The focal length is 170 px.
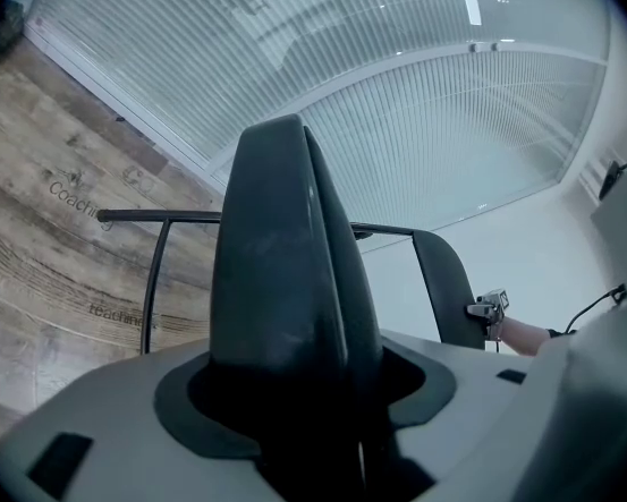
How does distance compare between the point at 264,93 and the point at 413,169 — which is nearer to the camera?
the point at 264,93

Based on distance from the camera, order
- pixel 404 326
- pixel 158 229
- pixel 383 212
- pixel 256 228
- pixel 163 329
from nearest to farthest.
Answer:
pixel 256 228 < pixel 163 329 < pixel 158 229 < pixel 383 212 < pixel 404 326

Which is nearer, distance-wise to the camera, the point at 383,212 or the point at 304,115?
the point at 304,115

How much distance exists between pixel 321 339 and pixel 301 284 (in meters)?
0.024

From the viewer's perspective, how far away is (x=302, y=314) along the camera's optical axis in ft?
0.222

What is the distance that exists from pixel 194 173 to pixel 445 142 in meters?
1.046

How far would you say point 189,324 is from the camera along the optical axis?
408 mm

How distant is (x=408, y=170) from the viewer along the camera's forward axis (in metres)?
0.693

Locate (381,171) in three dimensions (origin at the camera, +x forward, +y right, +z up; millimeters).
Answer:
(696, 305, 355)

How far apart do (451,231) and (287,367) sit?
1.494 m

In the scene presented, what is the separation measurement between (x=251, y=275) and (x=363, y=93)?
64.5cm

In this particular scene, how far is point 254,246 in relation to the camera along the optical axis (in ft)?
0.268

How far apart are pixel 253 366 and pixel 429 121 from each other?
0.831 meters

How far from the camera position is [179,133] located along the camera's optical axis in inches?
17.22

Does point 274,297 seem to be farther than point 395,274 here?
No

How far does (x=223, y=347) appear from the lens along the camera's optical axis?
0.212ft

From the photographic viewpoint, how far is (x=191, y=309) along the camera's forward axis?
426 mm

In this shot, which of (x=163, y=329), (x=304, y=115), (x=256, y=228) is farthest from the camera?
(x=304, y=115)

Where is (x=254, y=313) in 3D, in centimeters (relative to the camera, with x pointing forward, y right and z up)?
(6.9, -2.5, -2.7)

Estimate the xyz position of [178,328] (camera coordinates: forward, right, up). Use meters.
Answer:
(0.373, -0.370, -0.214)

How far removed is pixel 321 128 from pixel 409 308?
1284mm

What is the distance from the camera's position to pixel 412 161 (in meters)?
0.651

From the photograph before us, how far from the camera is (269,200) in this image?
0.092 metres
